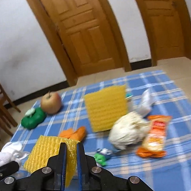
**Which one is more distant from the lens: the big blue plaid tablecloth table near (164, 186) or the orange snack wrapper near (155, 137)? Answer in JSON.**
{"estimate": "orange snack wrapper"}

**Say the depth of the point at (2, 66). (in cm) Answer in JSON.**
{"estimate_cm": 162.9}

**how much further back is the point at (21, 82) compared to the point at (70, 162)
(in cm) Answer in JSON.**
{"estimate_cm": 171.8}

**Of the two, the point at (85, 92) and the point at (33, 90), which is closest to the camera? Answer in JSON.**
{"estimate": "point at (85, 92)"}

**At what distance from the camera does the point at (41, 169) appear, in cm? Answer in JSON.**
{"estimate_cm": 6.6}

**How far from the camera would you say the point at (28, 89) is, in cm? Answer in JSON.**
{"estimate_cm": 191.4}

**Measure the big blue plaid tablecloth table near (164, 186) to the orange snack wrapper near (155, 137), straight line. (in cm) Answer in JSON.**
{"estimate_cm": 8.4}

